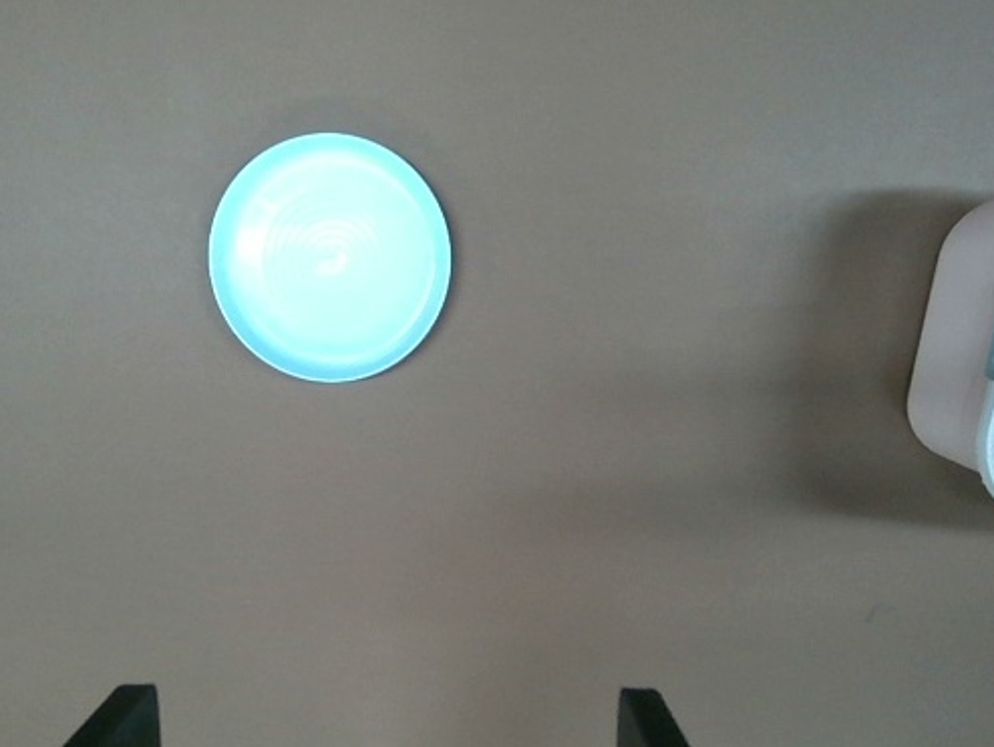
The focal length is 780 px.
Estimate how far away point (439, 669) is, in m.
0.674
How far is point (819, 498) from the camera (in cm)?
63.4
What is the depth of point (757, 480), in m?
0.633
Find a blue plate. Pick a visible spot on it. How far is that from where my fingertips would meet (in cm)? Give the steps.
Where the fingertips would meet: pixel (388, 732), depth: about 16.4 cm
Blue plate: pixel (330, 232), depth: about 60.0 cm
Ahead = object depth - fingertip depth = 60.0 - 16.4 = 43.6 cm
Right of the fingertips: about -7.1 cm
Down from the fingertips: about -22.0 cm
Distance = sqrt(ahead^2 + right^2 + down^2) = sqrt(43.6^2 + (-7.1)^2 + (-22.0)^2) = 49.3 cm
